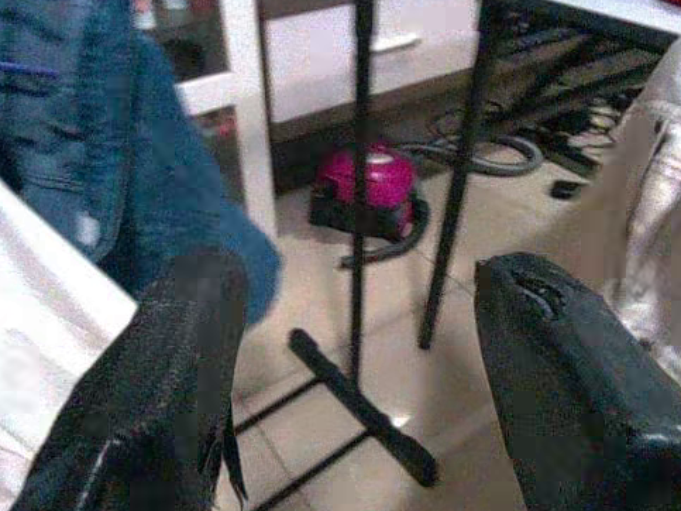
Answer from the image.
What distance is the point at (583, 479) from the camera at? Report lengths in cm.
About 6.6 centimeters
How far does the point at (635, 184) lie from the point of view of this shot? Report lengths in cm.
About 39.0 centimeters
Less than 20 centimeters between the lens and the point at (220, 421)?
Yes
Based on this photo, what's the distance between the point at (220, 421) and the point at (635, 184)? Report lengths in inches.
About 15.0 inches
